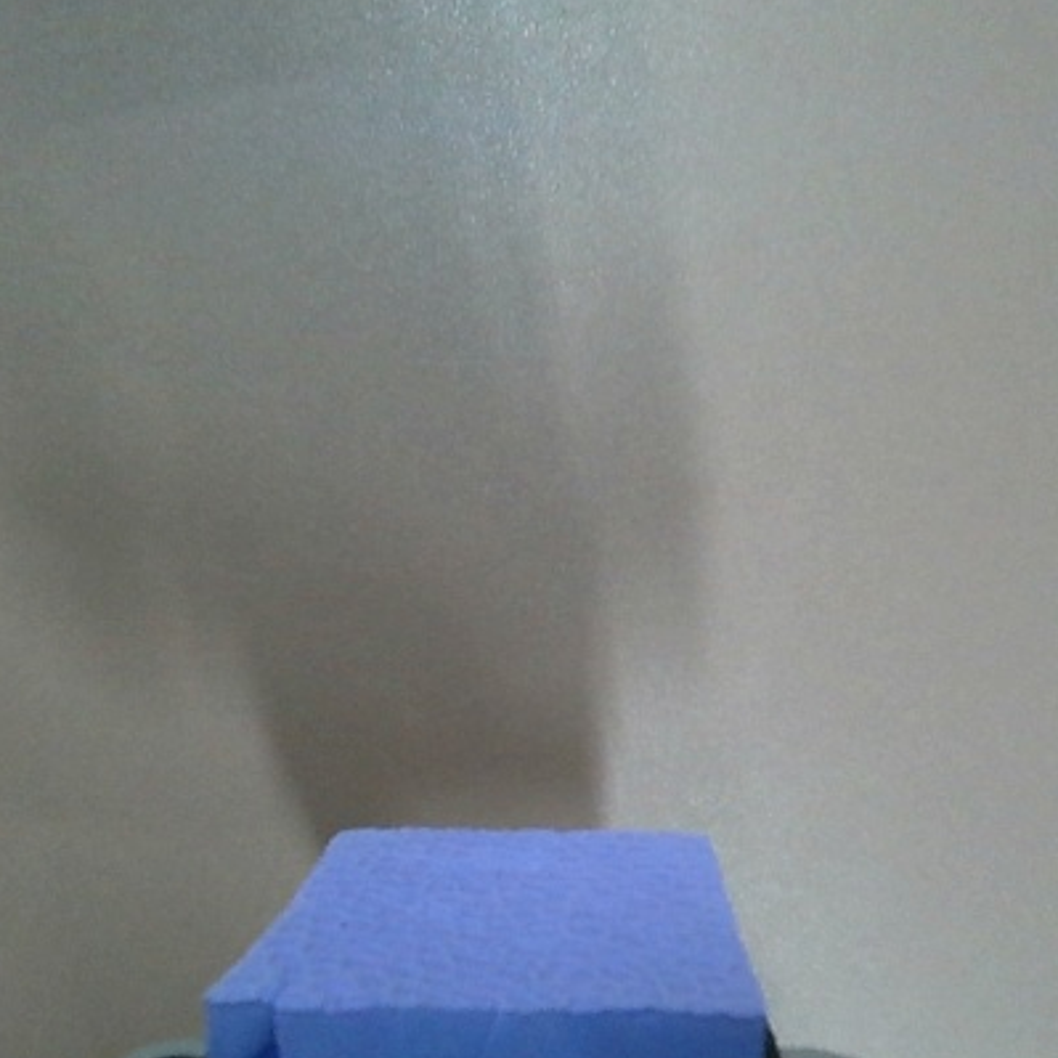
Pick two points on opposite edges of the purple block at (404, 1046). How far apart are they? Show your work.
Physical span ≈ 5.9 cm
Opposite edges: (210, 1046), (762, 1046)
Apparent span = 762 - 210 = 552 px
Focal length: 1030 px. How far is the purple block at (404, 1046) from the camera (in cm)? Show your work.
Distance = focal length * physical span / apparent span = 1030 * 5.9 / 552 = 11.0 cm
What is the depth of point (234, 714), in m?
0.220
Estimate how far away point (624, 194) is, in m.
0.207
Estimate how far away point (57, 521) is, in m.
0.211
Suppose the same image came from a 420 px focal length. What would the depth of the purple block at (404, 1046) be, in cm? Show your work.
Distance = focal length * physical span / apparent span = 420 * 5.9 / 552 = 4.5 cm
